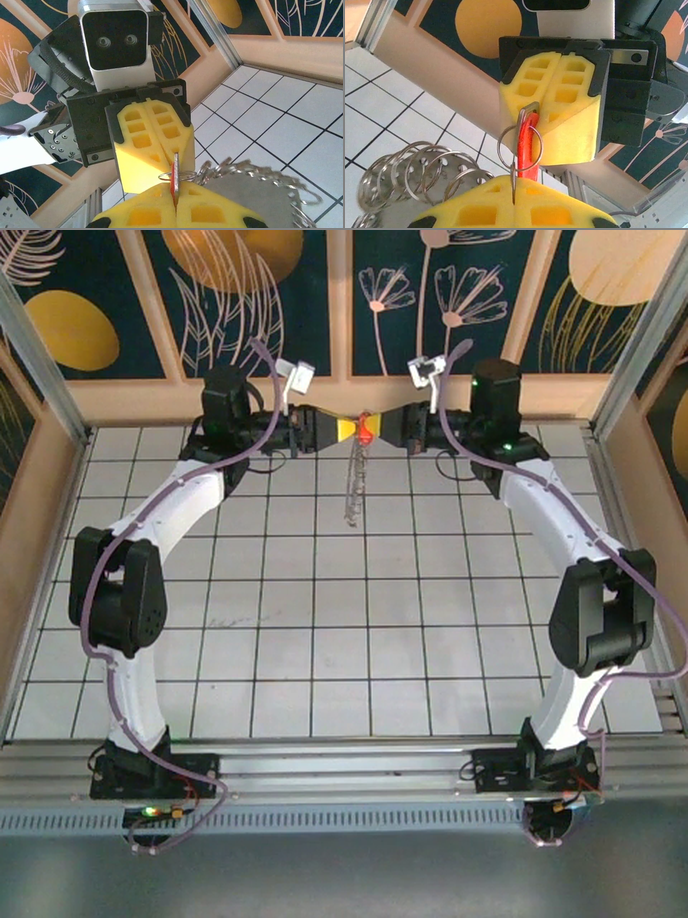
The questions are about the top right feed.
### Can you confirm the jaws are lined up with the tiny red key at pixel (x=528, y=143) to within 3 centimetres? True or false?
true

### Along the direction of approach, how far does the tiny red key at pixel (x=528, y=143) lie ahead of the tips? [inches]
0.5 inches

